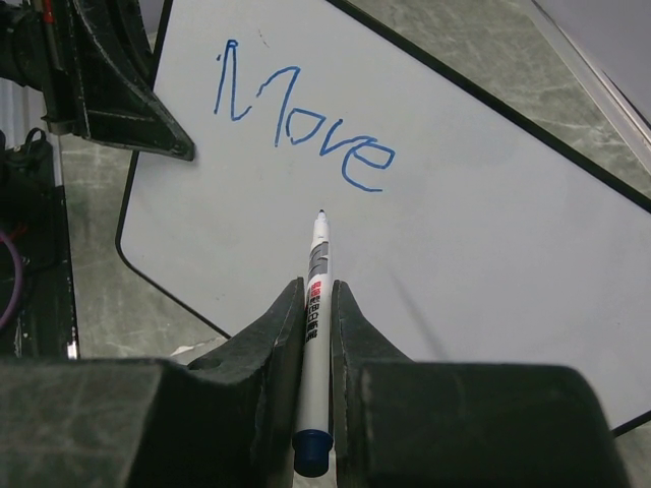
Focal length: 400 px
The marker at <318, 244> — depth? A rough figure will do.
Its depth is about 0.18 m.
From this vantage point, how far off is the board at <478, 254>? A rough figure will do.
0.26 m, roughly.
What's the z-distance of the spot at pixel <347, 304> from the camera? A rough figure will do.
0.12 m or so.
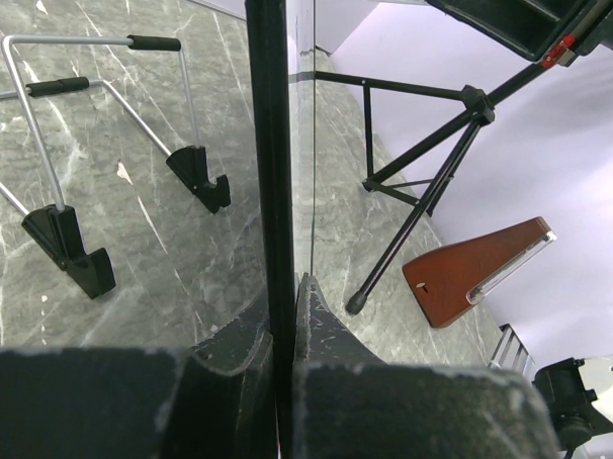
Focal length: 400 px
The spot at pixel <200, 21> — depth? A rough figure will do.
Its depth is about 0.59 m.
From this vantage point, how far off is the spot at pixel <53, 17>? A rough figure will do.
0.40 m, roughly.
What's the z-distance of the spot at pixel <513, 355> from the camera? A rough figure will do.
0.74 m or so.
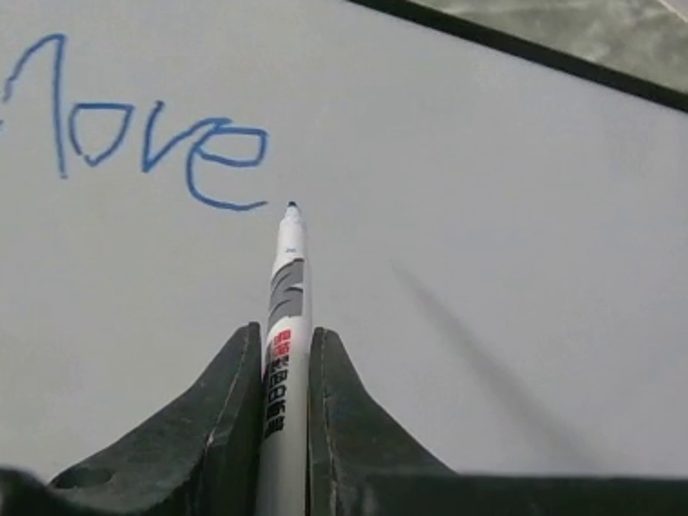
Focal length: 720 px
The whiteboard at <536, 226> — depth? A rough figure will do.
Its depth is about 0.26 m.
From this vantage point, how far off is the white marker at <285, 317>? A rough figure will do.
0.15 m, roughly.
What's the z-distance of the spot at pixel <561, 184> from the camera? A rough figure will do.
0.25 m or so.
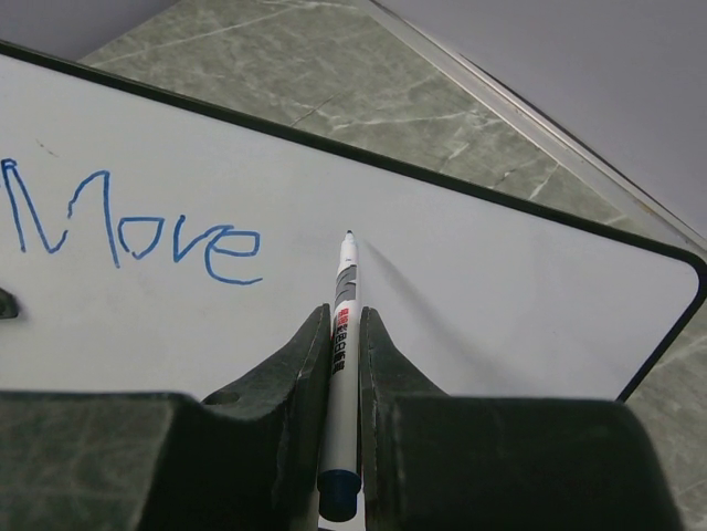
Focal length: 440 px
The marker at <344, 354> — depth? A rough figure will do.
Its depth is about 0.13 m.
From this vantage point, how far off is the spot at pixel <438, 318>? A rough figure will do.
0.25 m, roughly.
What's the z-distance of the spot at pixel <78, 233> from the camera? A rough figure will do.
0.24 m or so.
